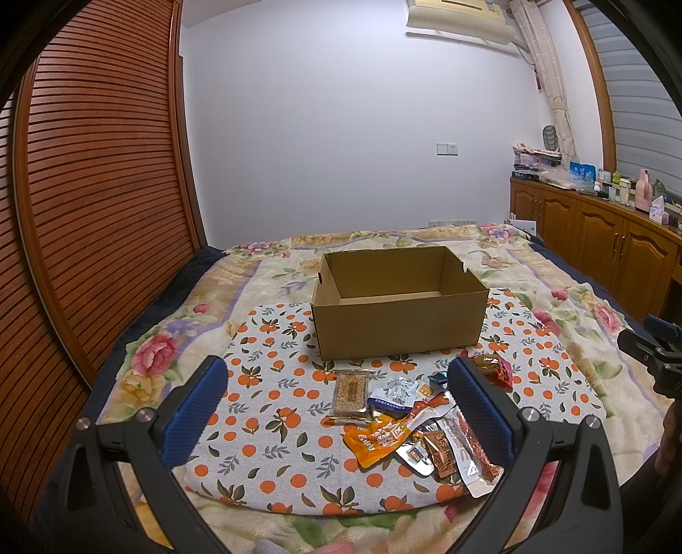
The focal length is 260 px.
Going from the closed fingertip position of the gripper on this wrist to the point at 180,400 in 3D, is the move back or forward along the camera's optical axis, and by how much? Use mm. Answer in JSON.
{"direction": "back", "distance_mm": 55}

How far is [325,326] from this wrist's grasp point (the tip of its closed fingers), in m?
0.302

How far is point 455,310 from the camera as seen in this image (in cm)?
41.8

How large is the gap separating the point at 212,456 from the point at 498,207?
2.358 m

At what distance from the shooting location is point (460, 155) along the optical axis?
1.693 metres

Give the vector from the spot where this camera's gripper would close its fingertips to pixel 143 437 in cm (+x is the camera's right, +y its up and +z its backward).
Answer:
(-6.0, -1.3, 7.8)

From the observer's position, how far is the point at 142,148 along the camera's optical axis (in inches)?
23.55

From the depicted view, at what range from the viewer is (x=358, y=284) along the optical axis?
0.655 meters

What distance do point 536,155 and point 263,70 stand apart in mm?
2129

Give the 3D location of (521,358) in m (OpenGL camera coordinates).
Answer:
(0.352, -0.145, -0.398)

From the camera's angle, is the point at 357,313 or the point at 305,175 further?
the point at 305,175

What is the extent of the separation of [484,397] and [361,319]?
34.4 cm

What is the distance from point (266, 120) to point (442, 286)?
5.664ft

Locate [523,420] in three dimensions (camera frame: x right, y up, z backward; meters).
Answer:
(0.060, -0.044, -0.060)

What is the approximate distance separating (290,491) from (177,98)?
1268mm

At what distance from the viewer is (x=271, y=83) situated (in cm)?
146.1

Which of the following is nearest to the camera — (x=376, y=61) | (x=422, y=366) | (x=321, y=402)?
(x=321, y=402)

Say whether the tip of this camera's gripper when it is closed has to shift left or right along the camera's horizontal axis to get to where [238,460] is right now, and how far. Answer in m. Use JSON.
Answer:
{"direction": "left", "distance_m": 0.141}

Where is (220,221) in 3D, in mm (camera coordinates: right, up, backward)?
(-961, 499, -1941)

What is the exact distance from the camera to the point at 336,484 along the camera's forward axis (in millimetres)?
256

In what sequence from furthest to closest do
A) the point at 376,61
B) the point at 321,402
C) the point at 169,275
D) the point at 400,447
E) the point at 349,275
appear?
the point at 376,61
the point at 169,275
the point at 349,275
the point at 321,402
the point at 400,447

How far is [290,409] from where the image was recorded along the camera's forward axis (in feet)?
1.230

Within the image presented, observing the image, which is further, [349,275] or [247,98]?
[247,98]

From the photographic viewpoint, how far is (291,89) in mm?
1495

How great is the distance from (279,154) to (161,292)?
1429mm

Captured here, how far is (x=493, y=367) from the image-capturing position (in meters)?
0.363

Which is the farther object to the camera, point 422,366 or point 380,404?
point 422,366
